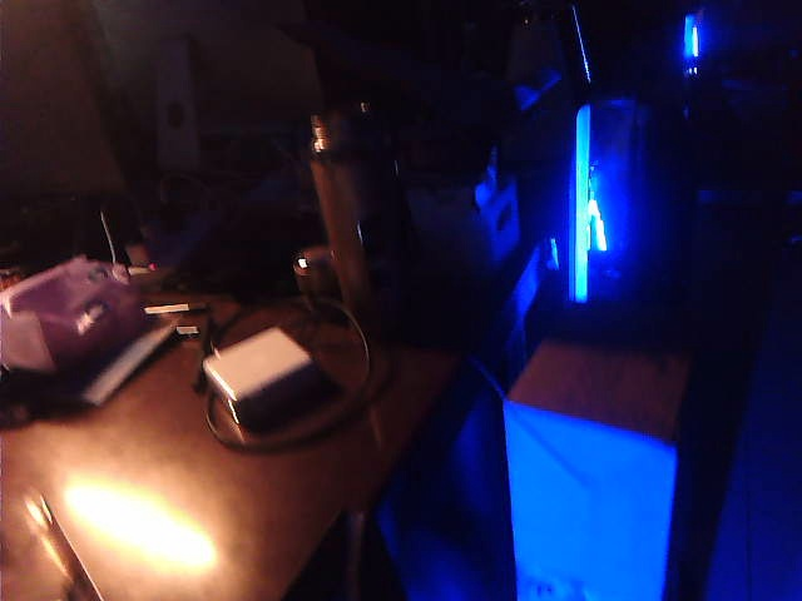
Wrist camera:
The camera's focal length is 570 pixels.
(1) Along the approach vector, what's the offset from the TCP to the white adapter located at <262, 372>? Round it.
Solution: 33 centimeters.
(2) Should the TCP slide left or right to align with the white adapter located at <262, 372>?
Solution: The white adapter located at <262, 372>? left.
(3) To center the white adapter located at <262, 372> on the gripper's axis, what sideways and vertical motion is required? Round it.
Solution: The gripper should go 13 centimeters to the left and 24 centimeters down.
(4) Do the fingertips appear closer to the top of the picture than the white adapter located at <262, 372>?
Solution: No.
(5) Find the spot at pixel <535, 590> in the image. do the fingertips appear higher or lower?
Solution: In the image, the fingertips appear higher than the spot at pixel <535, 590>.
